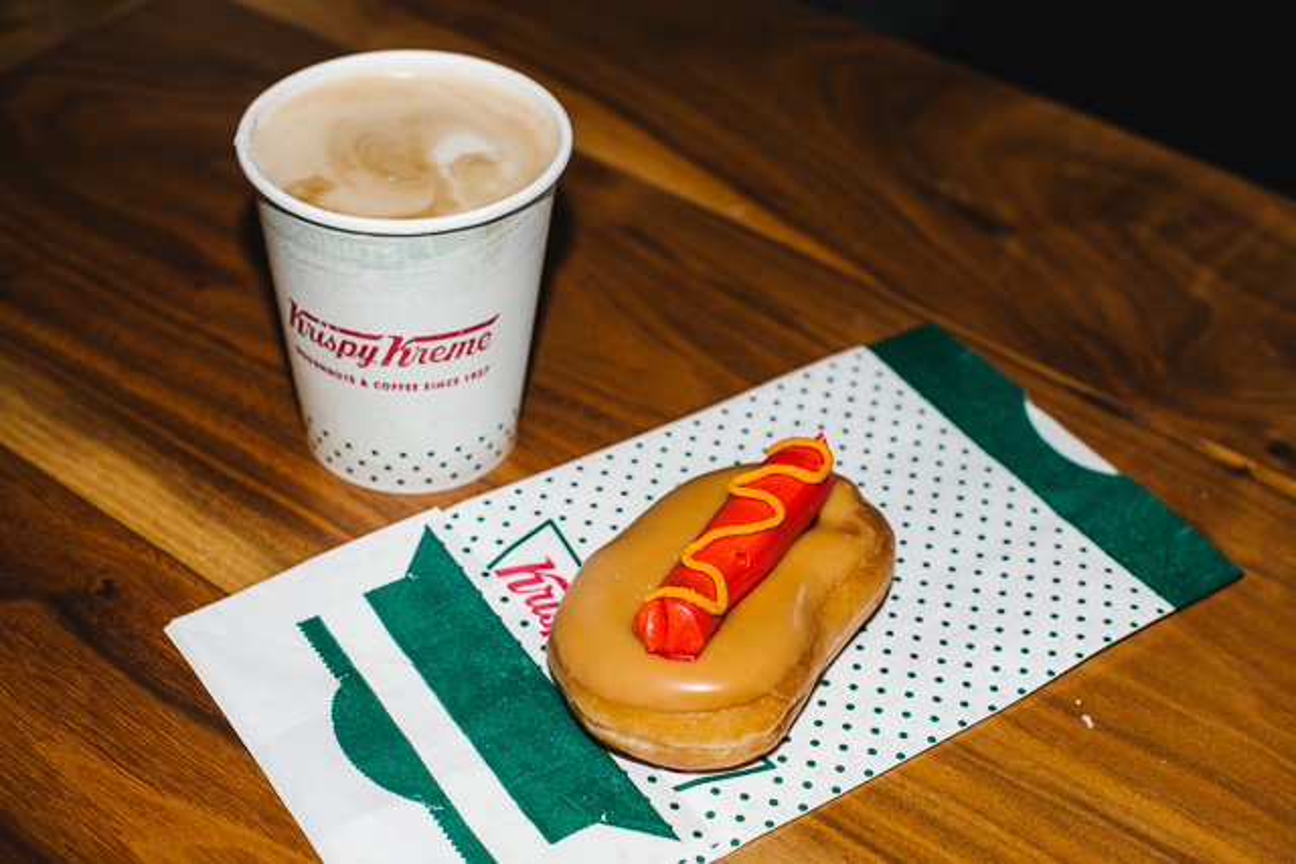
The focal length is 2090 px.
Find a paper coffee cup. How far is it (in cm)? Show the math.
Position in the image: (406, 306)
Opposite edges: (397, 51), (414, 492)
Apparent size = √((414 − 397)² + (492 − 51)²) = 441 px
True size ≈ 11.8 cm
Depth = focal length × true size ÷ apparent size = 2090 × 11.8 ÷ 441 = 55.9 cm
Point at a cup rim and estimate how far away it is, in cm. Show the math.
Position in the image: (401, 61)
Opposite edges: (235, 142), (572, 142)
Apparent size = 572 − 235 = 337 px
True size ≈ 9.1 cm
Depth = focal length × true size ÷ apparent size = 2090 × 9.1 ÷ 337 = 56.4 cm
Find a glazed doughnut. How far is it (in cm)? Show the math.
Position in the image: (738, 652)
Opposite edges: (572, 705), (892, 543)
Apparent size = √((892 − 572)² + (705 − 543)²) = 359 px
True size ≈ 8.9 cm
Depth = focal length × true size ÷ apparent size = 2090 × 8.9 ÷ 359 = 51.8 cm
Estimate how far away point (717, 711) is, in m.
0.50
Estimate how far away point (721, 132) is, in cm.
73.5
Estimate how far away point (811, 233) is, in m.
0.70
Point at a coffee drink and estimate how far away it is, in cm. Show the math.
Position in the image: (406, 144)
Opposite edges: (252, 148), (555, 140)
Apparent size = √((555 − 252)² + (148 − 140)²) = 303 px
True size ≈ 8.3 cm
Depth = focal length × true size ÷ apparent size = 2090 × 8.3 ÷ 303 = 57.3 cm
